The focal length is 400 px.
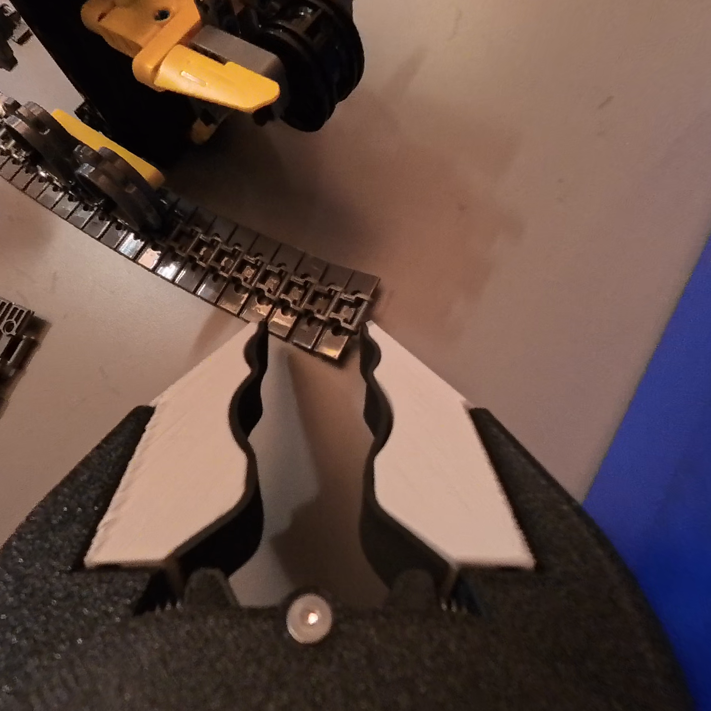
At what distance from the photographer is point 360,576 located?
13.7 centimetres

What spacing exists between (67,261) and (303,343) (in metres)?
0.129

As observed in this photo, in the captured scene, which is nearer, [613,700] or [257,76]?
[613,700]

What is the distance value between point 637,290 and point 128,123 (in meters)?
0.213

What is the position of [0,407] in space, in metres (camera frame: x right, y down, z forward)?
(-0.161, 0.024, 0.165)

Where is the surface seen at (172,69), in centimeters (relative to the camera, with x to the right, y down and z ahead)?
(-5.3, -8.1, 11.0)

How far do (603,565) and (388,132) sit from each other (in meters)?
0.184

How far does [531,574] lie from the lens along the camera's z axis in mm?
63

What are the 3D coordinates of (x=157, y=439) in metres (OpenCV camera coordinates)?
(-0.042, 0.018, 0.080)

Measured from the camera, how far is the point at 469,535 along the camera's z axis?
0.222 feet

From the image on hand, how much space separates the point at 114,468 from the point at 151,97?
0.163m

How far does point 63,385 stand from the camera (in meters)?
0.166

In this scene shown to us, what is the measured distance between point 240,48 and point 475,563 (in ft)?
0.449

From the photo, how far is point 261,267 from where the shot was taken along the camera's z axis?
170 mm

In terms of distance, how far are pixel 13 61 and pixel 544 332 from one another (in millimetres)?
200

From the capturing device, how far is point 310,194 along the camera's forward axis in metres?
0.183

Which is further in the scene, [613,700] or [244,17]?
[244,17]

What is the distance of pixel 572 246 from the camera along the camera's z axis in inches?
6.49

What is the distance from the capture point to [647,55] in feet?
0.612

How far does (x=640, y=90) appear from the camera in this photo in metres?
0.182
